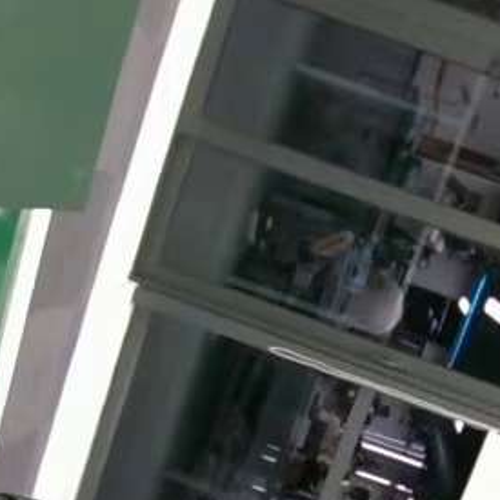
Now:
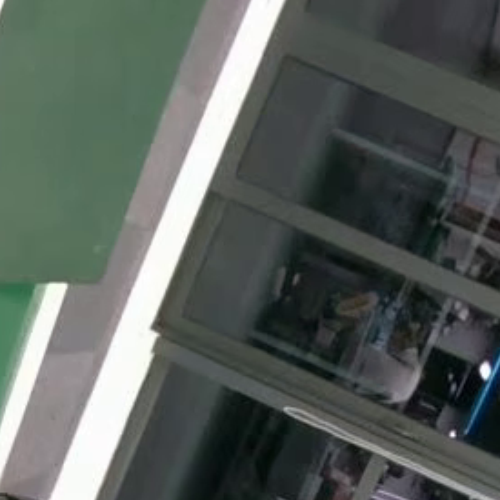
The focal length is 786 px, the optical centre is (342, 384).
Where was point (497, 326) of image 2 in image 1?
[474, 256]
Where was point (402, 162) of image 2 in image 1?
[369, 92]
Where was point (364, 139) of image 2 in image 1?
[328, 72]
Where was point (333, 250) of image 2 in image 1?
[306, 187]
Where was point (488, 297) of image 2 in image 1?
[465, 222]
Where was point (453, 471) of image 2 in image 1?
[441, 398]
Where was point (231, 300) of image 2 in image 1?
[207, 246]
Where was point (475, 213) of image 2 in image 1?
[444, 144]
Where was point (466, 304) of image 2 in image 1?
[442, 233]
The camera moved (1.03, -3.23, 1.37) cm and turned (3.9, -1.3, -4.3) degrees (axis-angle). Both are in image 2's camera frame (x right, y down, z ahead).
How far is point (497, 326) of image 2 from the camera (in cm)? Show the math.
Same point in image 1: (474, 256)
Lens distortion: small
Corrected for the turn = (474, 256) rotated by (-3.9, 1.3, 4.3) degrees = (498, 321)
Disparity in y = 321 − 326 = -5 px, too small to triangulate
Estimated depth ≈ 259.6 cm
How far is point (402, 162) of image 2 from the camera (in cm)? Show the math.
Same point in image 1: (369, 92)
Lens distortion: small
Corrected for the turn = (369, 92) rotated by (-3.9, 1.3, 4.3) degrees = (405, 155)
Disparity in y = 155 − 162 = -7 px, too small to triangulate
Estimated depth ≈ 256.5 cm
